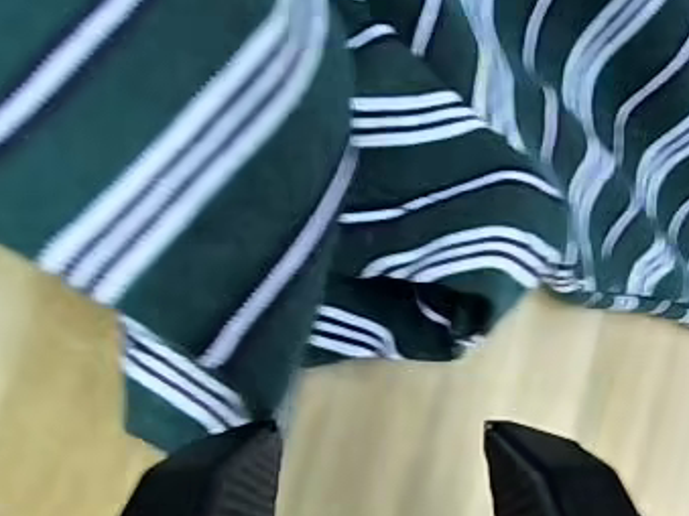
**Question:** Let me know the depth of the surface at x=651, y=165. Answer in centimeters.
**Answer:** 18.4

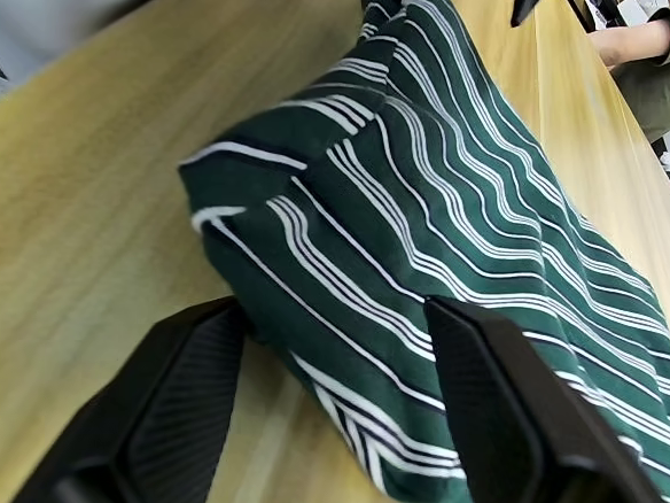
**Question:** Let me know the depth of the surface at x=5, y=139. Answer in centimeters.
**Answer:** 8.5

